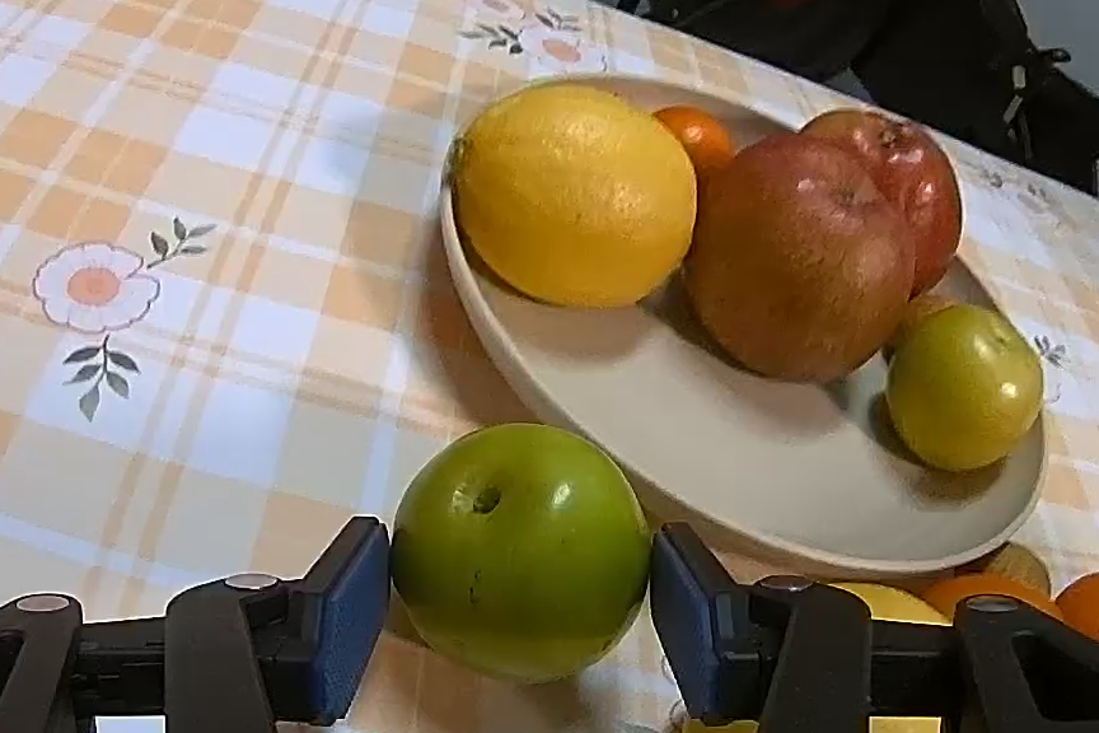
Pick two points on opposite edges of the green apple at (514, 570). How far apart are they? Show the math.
Physical size ≈ 4.1 cm
Opposite edges: (481, 670), (562, 430)
Size in pixels = sqrt((562 - 481)^2 + (670 - 430)^2) = 253 px
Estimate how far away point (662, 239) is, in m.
0.240
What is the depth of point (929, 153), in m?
0.283
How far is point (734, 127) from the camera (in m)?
0.336
